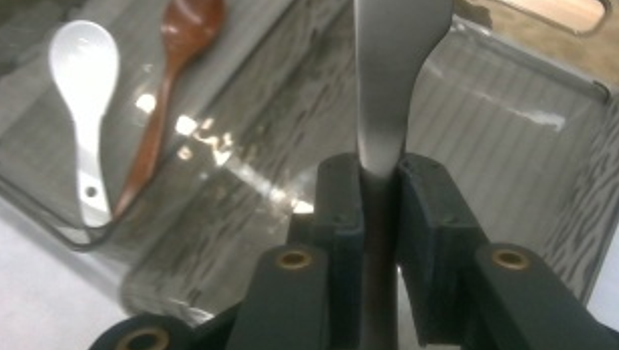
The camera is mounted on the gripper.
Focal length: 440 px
Find how much deeper the point at x=419, y=83 is than the point at x=181, y=180 in this image. (in metres) Reply in plain English.
by 0.079 metres
What's the depth of the point at x=384, y=190 in this frame (metres)? Reply in plain English.
Roughly 0.084 metres.
How far is it from the point at x=181, y=180 over to the point at x=21, y=1 (metres)? Reply in plain English.
The distance is about 0.179 metres.
Report the depth value at the point at x=143, y=97. (in metres) Reply in plain English.
Estimated at 0.295 metres.
The point at x=372, y=143 and the point at x=53, y=192: which is further from the camera? Reply in plain English.
The point at x=53, y=192 is further.
How far is the point at x=21, y=1 from me, looking through this camera (metres)? Reply in plain English.
Around 0.278 metres.
